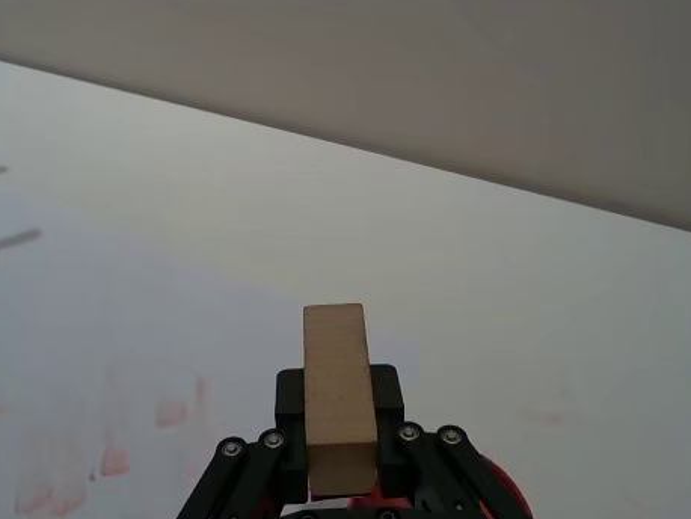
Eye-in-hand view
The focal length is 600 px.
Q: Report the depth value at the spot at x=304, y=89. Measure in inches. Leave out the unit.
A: 16.9
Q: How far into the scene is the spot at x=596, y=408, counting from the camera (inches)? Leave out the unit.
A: 10.8
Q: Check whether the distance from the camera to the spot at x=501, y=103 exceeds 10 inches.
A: Yes
